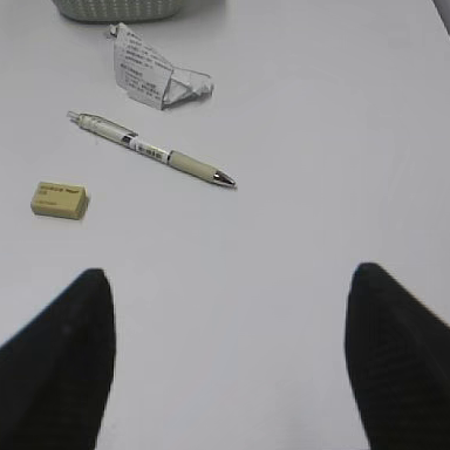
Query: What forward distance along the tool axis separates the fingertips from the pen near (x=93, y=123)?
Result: Close to 330 mm.
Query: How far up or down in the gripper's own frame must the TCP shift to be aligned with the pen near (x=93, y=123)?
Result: In the end effector's frame, the vertical correction needed to align with the pen near (x=93, y=123) is 65 mm down.
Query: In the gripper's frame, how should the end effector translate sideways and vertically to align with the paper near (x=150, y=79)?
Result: Move 61 mm to the left and 37 mm down.
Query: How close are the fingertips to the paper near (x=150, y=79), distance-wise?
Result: Something like 364 mm.
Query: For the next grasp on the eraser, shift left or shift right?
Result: Easy: left.
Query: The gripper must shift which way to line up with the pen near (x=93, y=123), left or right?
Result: I'd say left.
